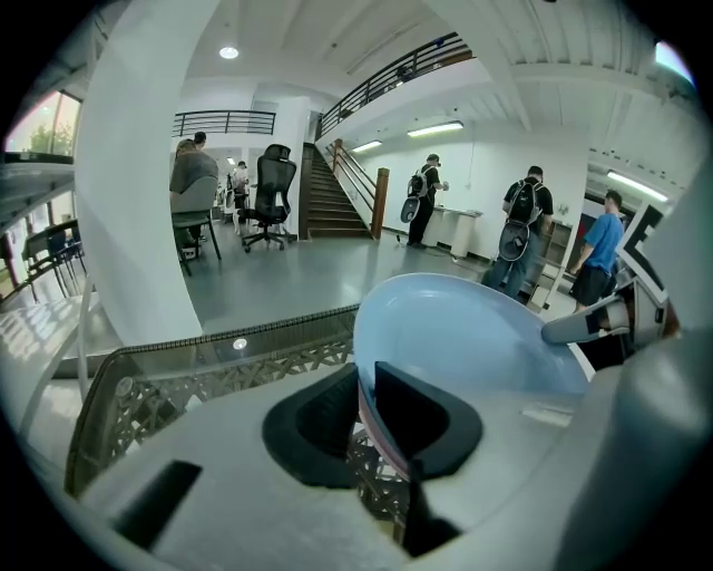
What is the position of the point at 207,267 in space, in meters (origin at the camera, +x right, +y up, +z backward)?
(-1.408, 0.131, -1.200)

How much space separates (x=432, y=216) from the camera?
2.752 meters

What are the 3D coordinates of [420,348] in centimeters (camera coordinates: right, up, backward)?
(5.2, -6.1, -14.1)

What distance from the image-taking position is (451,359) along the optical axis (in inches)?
5.50

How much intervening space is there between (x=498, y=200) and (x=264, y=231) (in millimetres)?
3585

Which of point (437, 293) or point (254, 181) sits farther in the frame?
point (254, 181)

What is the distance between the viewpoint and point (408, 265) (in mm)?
1853

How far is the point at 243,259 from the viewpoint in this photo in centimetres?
144.9

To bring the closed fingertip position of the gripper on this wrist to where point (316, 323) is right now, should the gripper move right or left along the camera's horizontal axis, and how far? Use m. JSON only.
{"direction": "left", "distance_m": 0.083}

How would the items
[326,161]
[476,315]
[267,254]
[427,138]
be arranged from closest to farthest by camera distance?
[476,315] → [267,254] → [427,138] → [326,161]

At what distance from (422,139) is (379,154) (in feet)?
4.776

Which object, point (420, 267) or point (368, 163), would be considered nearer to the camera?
point (420, 267)

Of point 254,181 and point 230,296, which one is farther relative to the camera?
point 254,181

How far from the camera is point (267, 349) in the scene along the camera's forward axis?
0.680 ft

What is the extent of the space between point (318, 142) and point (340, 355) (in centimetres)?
649.0

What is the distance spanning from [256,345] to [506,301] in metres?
0.320

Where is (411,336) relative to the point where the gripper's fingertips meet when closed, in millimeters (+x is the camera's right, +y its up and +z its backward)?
(36, 4, -34)

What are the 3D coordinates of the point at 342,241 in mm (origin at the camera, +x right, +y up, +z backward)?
(-303, 607, -2476)

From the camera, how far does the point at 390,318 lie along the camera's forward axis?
5.61 inches

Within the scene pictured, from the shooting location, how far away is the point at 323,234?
2.579 metres

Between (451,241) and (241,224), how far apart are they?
4.005m

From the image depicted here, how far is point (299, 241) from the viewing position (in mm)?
2221

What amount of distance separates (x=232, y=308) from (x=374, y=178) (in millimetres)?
4885

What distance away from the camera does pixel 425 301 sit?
0.517 ft

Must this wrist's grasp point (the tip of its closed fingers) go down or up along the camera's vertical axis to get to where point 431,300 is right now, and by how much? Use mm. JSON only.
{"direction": "up", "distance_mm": 34}

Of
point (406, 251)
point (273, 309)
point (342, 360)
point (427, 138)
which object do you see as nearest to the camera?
point (342, 360)

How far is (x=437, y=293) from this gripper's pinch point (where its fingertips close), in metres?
0.095
